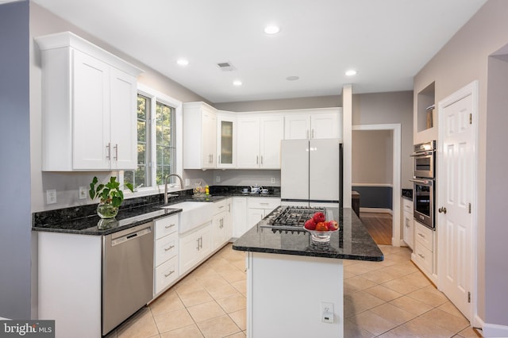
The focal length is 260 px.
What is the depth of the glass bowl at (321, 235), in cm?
158.9
